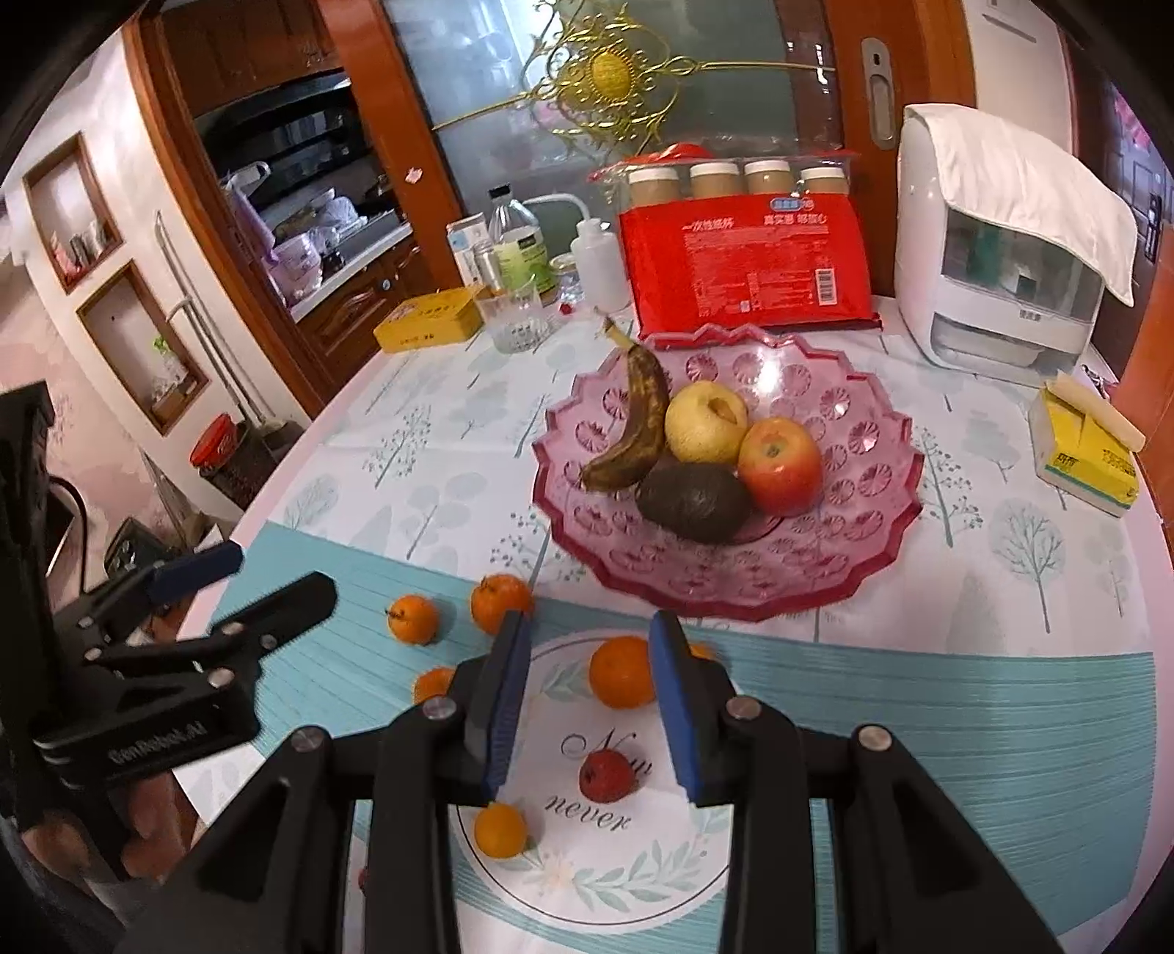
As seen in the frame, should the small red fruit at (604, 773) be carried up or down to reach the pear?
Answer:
Up.
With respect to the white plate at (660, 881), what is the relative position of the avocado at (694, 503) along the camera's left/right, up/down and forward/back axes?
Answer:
27 millimetres right, 218 millimetres up, 98 millimetres forward.
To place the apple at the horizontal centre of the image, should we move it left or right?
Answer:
Left.
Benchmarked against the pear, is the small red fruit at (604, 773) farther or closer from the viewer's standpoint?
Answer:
Closer.
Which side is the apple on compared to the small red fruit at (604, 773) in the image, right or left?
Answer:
Right.
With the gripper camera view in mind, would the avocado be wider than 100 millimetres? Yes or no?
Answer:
No.
